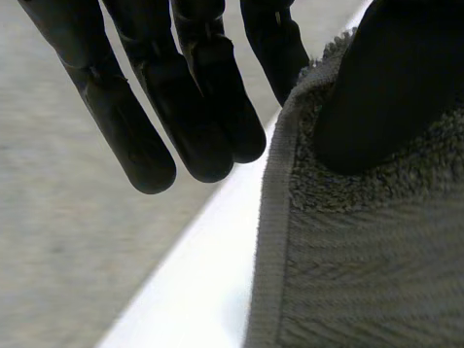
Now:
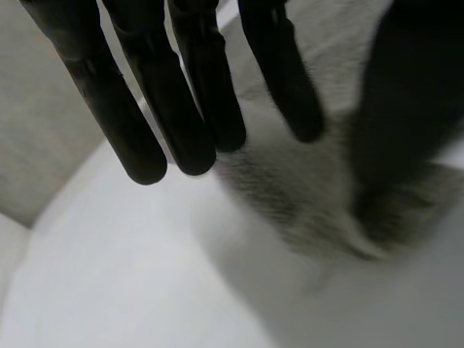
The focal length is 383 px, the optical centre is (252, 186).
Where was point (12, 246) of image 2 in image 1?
out of view
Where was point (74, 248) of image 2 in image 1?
out of view
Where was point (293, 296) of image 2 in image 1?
out of view
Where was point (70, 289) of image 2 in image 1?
out of view
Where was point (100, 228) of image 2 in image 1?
out of view
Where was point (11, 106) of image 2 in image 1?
out of view
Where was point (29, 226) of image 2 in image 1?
out of view
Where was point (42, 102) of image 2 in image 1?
out of view
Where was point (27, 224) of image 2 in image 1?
out of view
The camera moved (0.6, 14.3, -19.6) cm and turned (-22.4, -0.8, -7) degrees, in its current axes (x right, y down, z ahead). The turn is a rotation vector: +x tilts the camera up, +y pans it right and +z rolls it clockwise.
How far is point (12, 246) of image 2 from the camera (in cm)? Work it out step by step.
In image 1: out of view, so can't triangulate
Depth by eye ≈ 53.6 cm
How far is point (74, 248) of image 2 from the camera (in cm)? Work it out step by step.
In image 1: out of view, so can't triangulate
Depth by eye ≈ 37.8 cm
